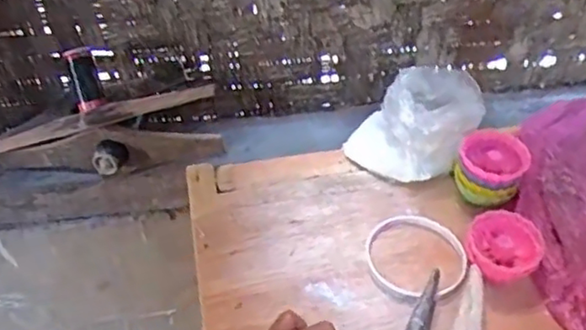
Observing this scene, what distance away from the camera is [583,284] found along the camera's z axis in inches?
21.62

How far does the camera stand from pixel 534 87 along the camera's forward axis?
953 millimetres

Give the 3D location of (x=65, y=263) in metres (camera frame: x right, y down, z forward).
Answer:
(-0.327, 0.141, 0.922)

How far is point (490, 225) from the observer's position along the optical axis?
585 millimetres

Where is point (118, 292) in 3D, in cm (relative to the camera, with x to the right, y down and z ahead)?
(-26.4, 19.3, 97.3)

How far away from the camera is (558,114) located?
2.390 ft

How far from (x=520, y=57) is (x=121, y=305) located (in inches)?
27.39

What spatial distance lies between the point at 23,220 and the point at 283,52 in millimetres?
421

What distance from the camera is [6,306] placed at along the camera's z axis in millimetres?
973

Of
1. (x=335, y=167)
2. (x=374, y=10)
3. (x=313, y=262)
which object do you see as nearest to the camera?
(x=313, y=262)

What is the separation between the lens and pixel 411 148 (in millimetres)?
637

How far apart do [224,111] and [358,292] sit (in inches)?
17.72

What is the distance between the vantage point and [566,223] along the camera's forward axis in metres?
0.60

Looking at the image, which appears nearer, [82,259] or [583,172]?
[583,172]

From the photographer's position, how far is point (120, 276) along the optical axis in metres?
0.95

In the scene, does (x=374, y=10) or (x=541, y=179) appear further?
(x=374, y=10)

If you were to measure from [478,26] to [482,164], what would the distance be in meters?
0.33

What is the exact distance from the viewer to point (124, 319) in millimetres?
1008

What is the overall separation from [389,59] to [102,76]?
0.40 metres

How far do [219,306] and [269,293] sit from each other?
0.150 feet

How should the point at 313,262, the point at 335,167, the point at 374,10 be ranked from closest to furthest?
the point at 313,262
the point at 335,167
the point at 374,10

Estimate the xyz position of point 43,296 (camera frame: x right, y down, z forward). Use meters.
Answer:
(-0.375, 0.198, 0.966)
